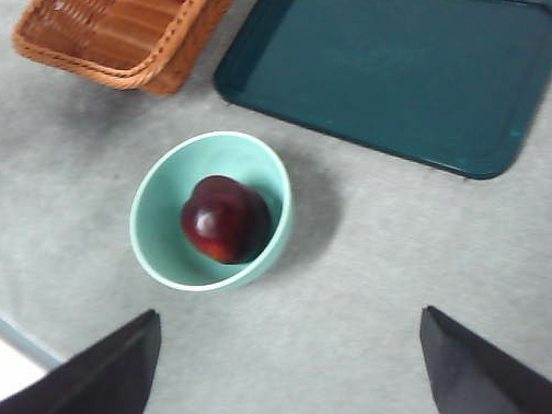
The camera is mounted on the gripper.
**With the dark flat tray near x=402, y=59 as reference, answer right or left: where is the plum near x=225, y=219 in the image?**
left

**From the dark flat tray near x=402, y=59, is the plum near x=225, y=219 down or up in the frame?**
down

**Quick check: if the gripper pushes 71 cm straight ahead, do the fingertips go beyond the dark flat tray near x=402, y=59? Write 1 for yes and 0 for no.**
1

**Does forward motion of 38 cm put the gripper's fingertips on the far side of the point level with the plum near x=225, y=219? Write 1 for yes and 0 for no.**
1

